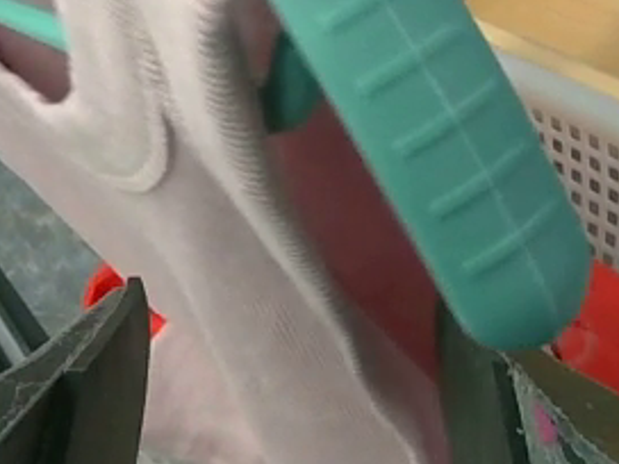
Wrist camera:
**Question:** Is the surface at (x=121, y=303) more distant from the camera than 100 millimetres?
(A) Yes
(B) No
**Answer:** (A) Yes

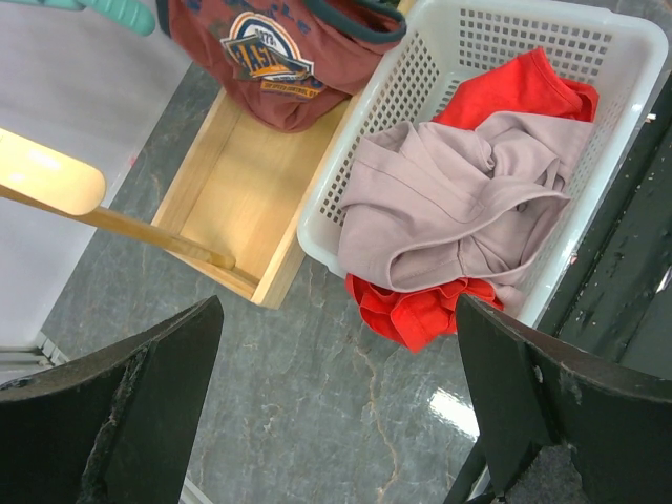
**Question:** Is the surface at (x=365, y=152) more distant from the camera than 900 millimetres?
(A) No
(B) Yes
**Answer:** (A) No

